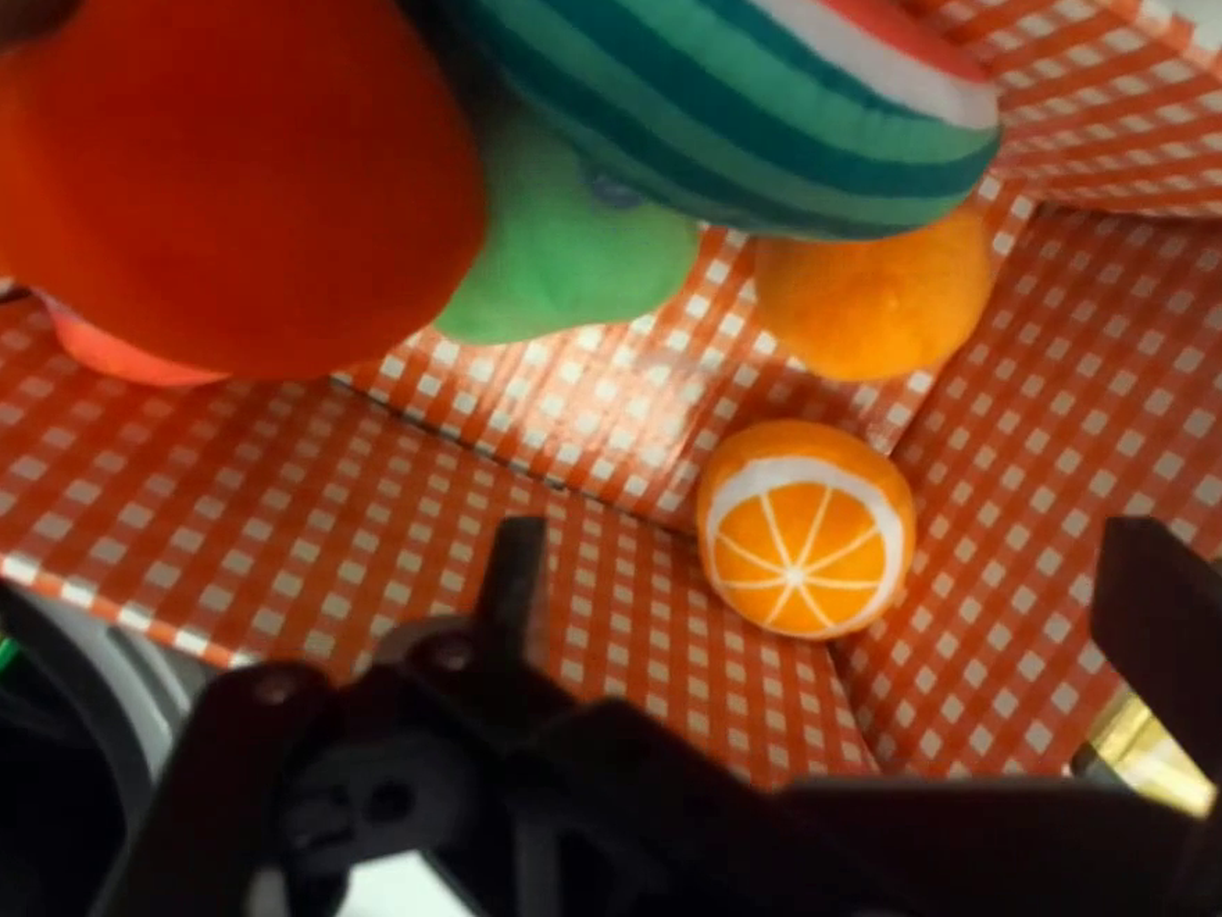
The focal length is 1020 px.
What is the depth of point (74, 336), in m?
0.21
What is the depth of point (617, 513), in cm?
29.0
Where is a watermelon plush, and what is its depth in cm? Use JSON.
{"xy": [701, 82], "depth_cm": 16.9}
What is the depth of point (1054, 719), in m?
0.22
